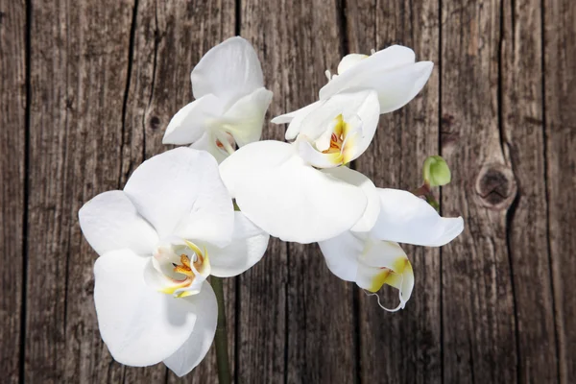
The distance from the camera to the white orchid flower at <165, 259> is 0.355 metres.
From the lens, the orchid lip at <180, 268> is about 0.351 metres away.
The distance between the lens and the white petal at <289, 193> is 0.350 metres.
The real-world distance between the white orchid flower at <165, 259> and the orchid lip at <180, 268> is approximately 0.008 metres.
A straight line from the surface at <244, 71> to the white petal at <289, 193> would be 0.072 metres long.
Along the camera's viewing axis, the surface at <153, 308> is 0.361 metres out.
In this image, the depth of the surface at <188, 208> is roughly 0.362 metres.
